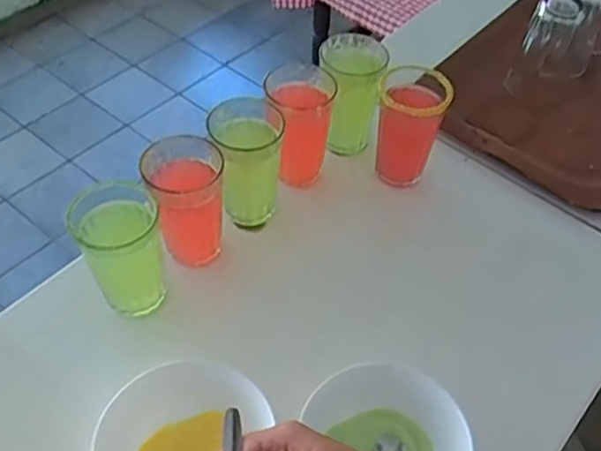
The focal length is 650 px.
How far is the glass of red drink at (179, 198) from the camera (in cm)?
66.9
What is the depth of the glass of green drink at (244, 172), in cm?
71.9
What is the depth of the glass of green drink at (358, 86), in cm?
80.5
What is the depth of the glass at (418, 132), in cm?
77.2
